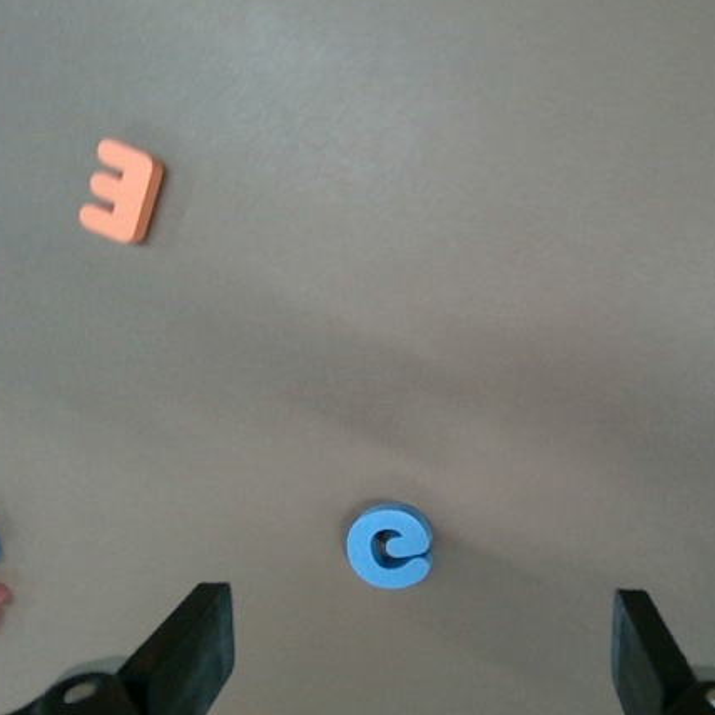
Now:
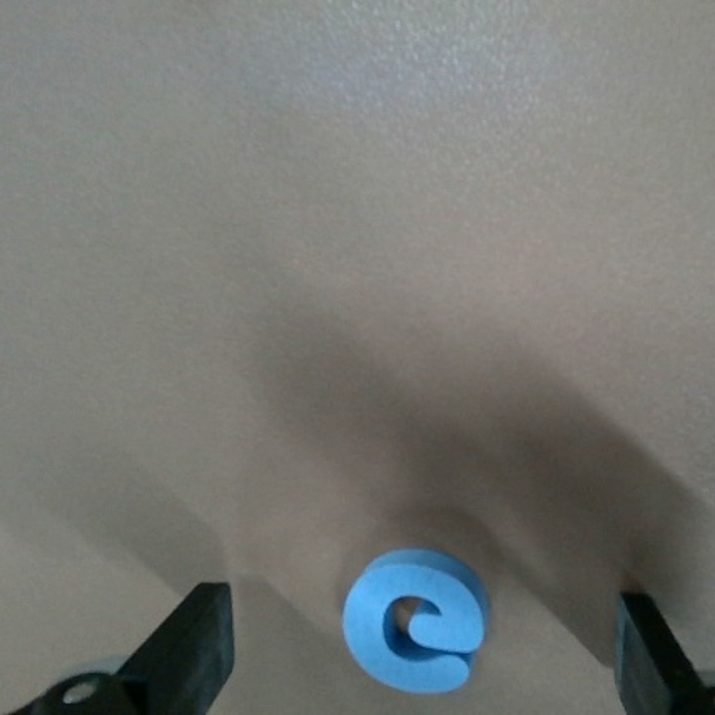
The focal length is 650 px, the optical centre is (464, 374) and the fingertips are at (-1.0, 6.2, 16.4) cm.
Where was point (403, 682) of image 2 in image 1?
[386, 581]
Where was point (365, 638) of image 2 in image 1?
[361, 557]
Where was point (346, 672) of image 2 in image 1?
[348, 579]
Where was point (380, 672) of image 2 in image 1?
[371, 577]
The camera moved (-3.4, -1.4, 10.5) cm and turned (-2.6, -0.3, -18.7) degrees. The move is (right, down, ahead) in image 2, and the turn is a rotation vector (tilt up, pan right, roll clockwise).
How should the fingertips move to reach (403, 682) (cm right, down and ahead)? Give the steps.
Same point in image 1: (386, 581)
Lens distortion: small
With the camera's turn undone = (386, 581) rotated by (2.6, 0.3, 18.7) degrees = (334, 515)
Shift in y = 515 - 682 = -167 px
Pixels from centre = 515 - 374 = 141 px
Depth = (focal length · move down - pixels from centre · move ahead) / shift = (650 · (-1.4) - 141 · 10.5) / (-167) = (-910 - 1480.5) / (-167) = -2390.5 / (-167) = 14.3 cm
Right of the camera = (x - centre x) · depth / focal length = (403 - 464) · 14.3 / 650 = -1.3 cm
Down from the camera = (y - centre y) · depth / focal length = (682 - 374) · 14.3 / 650 = 6.8 cm
From the fingertips = (right, down, depth) - fingertips = (-1.3, 6.8, 14.3) - (-1.0, 6.2, 16.4) = (-0.3, 0.6, -2.1) cm
Between the fingers? yes
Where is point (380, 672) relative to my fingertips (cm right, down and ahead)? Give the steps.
Same point in image 1: (371, 577)
Lens distortion: small
With the camera's turn undone = (371, 577) rotated by (2.6, 0.3, 18.7) degrees = (321, 506)
Shift in y = 506 - 672 = -166 px
Pixels from centre = 506 - 374 = 132 px
Depth = (focal length · move down - pixels from centre · move ahead) / shift = (650 · (-1.4) - 132 · 10.5) / (-166) = (-910 - 1386) / (-166) = -2296 / (-166) = 13.8 cm
Right of the camera = (x - centre x) · depth / focal length = (380 - 464) · 13.8 / 650 = -1.8 cm
Down from the camera = (y - centre y) · depth / focal length = (672 - 374) · 13.8 / 650 = 6.3 cm
From the fingertips = (right, down, depth) - fingertips = (-1.8, 6.3, 13.8) - (-1.0, 6.2, 16.4) = (-0.8, 0.1, -2.6) cm
Between the fingers? maybe
